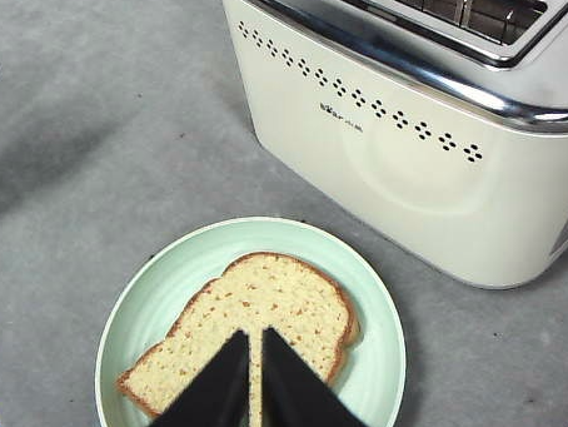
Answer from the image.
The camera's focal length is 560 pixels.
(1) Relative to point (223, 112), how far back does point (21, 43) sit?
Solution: About 9.3 centimetres
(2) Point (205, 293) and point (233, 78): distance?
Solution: About 23.6 centimetres
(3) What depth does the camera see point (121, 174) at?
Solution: About 49.1 centimetres
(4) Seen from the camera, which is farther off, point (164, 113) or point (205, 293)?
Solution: Point (164, 113)
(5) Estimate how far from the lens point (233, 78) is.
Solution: About 53.9 centimetres
